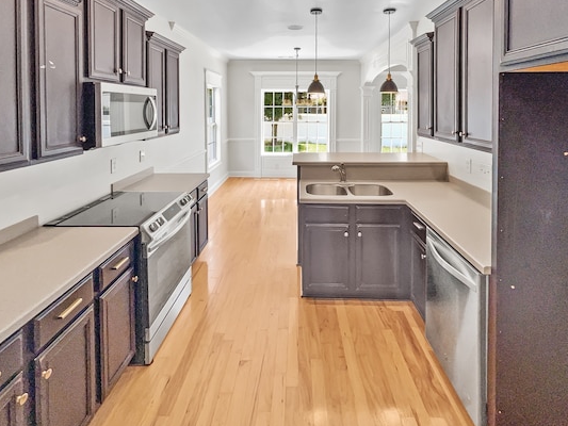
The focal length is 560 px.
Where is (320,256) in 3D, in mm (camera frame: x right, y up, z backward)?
(275, -327, -4237)

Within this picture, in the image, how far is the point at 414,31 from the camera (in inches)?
243

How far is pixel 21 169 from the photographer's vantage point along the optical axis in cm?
297

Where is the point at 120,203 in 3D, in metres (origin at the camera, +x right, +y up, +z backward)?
(-1.13, 0.06, -3.86)

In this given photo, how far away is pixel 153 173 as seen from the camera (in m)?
5.78

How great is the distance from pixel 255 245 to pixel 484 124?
3.26 m

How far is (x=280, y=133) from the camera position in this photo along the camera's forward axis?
1188cm

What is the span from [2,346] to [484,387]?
6.24 feet

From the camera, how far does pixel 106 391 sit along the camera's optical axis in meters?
2.60

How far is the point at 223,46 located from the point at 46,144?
6.69m

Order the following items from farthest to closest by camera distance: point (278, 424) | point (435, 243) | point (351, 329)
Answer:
point (351, 329) → point (435, 243) → point (278, 424)

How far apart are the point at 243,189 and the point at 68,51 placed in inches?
296

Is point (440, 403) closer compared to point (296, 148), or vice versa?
point (440, 403)

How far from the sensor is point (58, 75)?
107 inches

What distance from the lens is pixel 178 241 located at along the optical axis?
3856 mm

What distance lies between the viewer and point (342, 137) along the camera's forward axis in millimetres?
11632

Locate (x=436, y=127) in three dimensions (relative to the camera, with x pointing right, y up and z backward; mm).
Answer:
(1191, 671, -4362)

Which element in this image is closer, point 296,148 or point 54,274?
point 54,274

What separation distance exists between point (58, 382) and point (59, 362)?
0.24 ft

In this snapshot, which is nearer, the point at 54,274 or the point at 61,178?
the point at 54,274

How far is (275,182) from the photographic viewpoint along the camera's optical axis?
36.8ft

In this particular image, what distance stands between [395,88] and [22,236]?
472 cm

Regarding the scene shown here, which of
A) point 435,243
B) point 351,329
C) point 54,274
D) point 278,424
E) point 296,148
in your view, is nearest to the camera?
point 54,274
